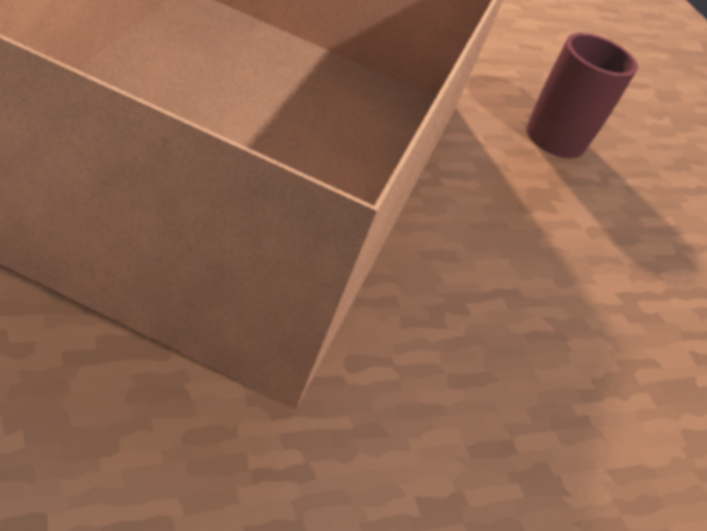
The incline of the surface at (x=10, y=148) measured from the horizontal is 90 deg.
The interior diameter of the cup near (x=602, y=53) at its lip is 4.5 cm.
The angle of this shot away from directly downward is 49 deg.
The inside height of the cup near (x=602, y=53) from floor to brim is 7.0 cm.
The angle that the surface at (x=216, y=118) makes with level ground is 0 deg.
